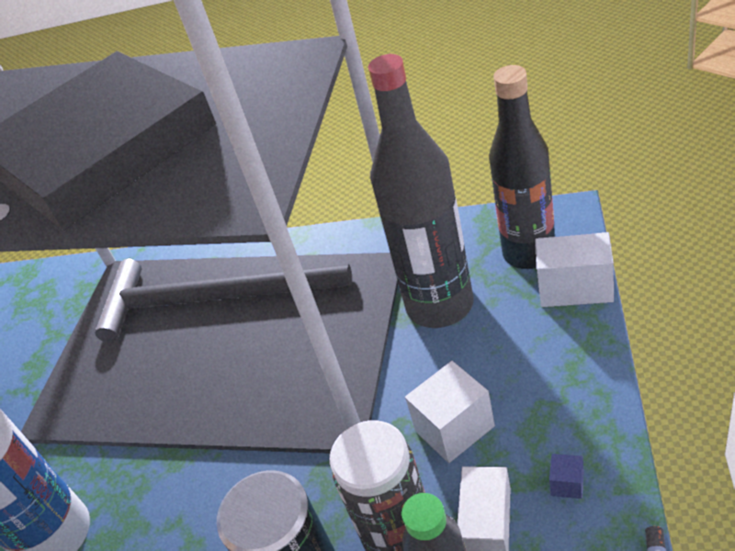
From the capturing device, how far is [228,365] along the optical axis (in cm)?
91.3

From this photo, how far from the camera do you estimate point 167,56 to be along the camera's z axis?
2.718 ft

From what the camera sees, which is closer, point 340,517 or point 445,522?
point 445,522

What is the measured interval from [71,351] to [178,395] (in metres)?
0.169

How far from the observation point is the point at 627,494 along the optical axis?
0.724 m

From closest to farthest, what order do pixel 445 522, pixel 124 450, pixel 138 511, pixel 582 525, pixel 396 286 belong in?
1. pixel 445 522
2. pixel 582 525
3. pixel 138 511
4. pixel 124 450
5. pixel 396 286

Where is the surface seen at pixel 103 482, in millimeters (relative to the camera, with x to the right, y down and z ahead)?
(-265, 208, 850)

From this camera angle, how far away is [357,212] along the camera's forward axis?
2.020m

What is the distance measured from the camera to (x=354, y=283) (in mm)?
961

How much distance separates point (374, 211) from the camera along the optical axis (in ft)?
6.593

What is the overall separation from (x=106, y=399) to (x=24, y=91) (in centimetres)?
33.1

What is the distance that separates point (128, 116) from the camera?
697 mm

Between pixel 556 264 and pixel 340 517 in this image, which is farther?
pixel 556 264

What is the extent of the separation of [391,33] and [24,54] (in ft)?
4.488

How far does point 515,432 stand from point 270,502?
250mm

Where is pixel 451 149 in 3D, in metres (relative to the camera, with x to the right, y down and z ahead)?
(0.210, -0.315, 2.114)

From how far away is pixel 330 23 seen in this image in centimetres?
269.8
